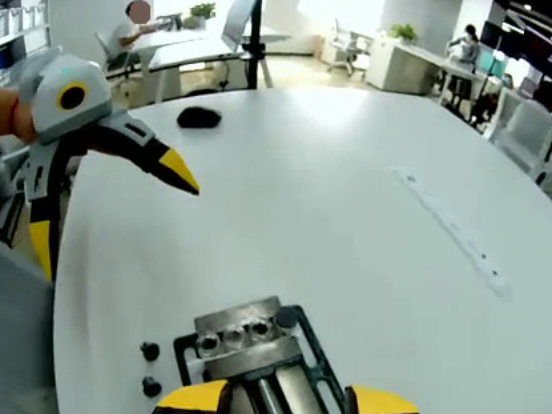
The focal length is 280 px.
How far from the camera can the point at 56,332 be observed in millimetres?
225

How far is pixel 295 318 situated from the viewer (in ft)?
0.680

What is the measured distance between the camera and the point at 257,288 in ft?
0.978

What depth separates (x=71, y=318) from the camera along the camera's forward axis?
241mm

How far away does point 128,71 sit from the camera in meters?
2.852

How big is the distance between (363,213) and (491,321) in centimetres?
24.8

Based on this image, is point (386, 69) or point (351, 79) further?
point (351, 79)

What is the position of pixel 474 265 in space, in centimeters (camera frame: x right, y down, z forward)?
(30.4, 7.8, 34.9)

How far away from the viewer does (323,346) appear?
0.252 m

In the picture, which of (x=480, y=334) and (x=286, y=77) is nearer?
(x=480, y=334)

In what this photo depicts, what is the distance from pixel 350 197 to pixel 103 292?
37.1 centimetres

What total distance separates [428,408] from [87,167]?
643 millimetres

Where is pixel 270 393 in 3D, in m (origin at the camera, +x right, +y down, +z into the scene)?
(-0.005, 0.142, 0.183)

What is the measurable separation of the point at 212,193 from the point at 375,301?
0.268m

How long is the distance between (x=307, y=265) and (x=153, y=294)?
7.15 inches

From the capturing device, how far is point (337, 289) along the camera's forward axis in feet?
0.998

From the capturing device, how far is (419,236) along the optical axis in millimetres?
382

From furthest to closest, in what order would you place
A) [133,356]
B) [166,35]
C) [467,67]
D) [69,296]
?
[467,67] > [166,35] > [69,296] > [133,356]

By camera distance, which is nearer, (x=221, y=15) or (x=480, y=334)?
(x=480, y=334)

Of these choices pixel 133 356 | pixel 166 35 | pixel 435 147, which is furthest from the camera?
pixel 166 35

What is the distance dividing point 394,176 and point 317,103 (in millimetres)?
335

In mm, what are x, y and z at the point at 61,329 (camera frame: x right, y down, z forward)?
(-245, 125, 229)

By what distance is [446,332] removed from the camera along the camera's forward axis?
267 millimetres
